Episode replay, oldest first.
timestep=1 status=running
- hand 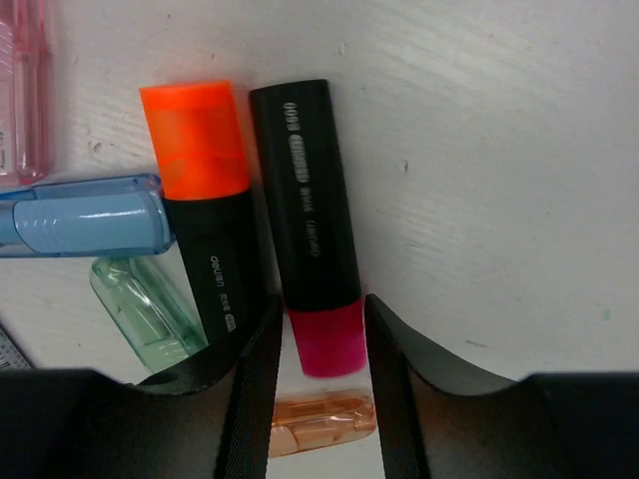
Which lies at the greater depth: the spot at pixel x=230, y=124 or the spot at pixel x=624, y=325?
spot at pixel x=624, y=325

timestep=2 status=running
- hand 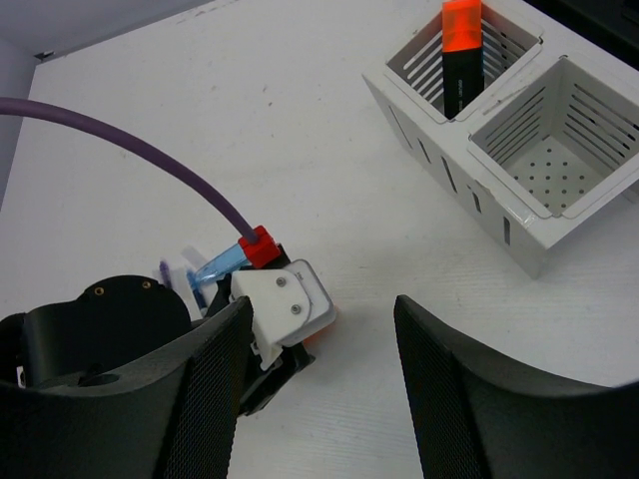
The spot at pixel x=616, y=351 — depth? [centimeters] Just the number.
30.2

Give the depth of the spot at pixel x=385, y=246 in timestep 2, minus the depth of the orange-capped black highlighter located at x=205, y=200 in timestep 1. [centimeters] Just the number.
27.9

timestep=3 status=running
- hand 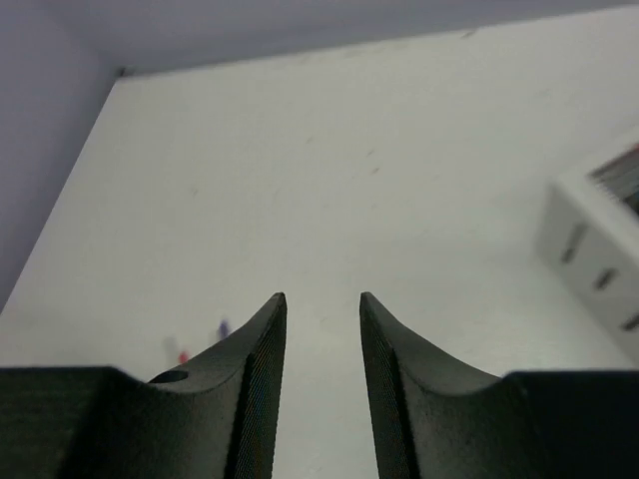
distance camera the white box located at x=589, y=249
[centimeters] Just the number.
25.9

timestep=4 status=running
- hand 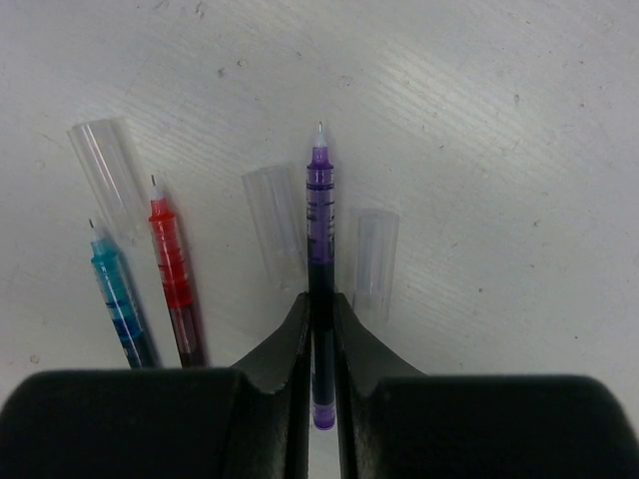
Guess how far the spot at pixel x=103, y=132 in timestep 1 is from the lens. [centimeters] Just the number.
12.6

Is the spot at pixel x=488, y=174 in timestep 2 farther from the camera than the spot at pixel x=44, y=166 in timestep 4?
Yes

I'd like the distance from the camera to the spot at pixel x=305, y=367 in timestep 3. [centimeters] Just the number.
39.2

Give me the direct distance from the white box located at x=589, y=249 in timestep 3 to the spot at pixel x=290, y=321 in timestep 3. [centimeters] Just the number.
27.8

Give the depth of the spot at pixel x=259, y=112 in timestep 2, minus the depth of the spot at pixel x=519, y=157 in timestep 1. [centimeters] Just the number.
37.9

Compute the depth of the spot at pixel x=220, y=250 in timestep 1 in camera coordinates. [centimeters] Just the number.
12.6

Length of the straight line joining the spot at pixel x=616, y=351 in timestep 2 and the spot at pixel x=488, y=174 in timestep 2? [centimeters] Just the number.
18.7

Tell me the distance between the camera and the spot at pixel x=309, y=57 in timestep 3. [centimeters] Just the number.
56.7

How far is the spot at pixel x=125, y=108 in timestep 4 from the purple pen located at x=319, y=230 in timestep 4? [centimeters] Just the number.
7.5

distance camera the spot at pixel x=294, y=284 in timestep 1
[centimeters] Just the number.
13.4

